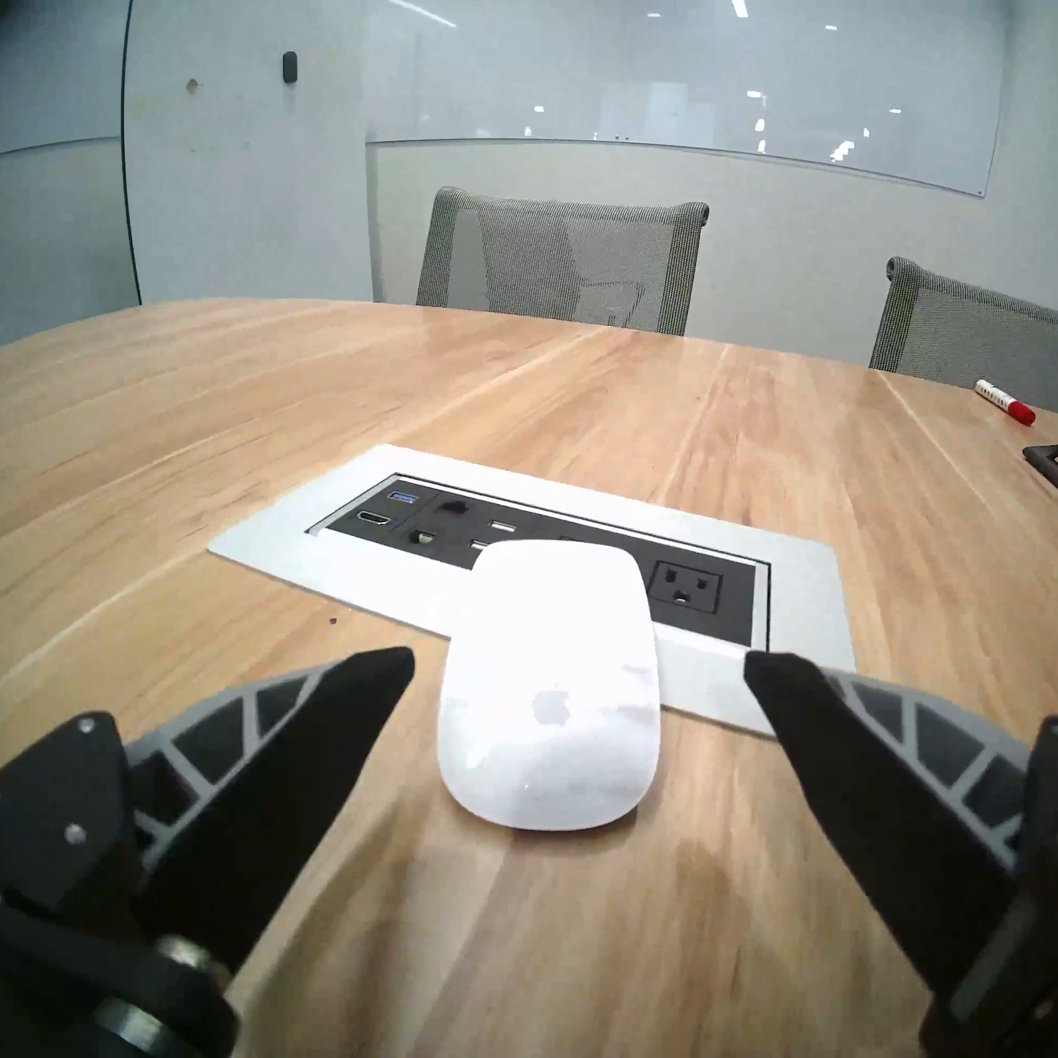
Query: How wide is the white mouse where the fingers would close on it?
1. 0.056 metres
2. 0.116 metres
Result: 1. 0.056 metres
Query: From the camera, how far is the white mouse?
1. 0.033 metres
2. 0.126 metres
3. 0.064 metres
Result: 2. 0.126 metres
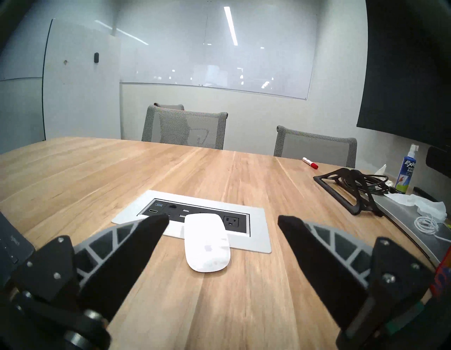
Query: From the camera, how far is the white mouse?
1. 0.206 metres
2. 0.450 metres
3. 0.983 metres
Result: 1. 0.206 metres
